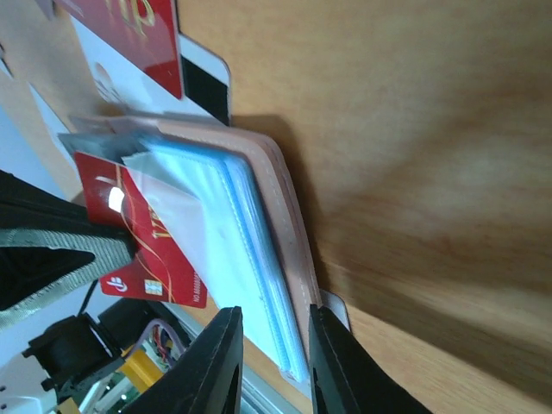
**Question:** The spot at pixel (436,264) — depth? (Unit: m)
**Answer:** 0.065 meters

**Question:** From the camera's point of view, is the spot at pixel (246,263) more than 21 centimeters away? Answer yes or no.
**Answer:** no

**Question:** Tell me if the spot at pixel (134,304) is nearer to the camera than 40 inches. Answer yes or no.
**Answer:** yes

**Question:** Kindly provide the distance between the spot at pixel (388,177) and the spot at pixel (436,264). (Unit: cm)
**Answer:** 2.0 centimeters

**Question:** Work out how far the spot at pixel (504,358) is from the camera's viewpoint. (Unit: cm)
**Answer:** 6.6 centimeters

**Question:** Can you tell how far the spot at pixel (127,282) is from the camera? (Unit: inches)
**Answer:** 6.6 inches

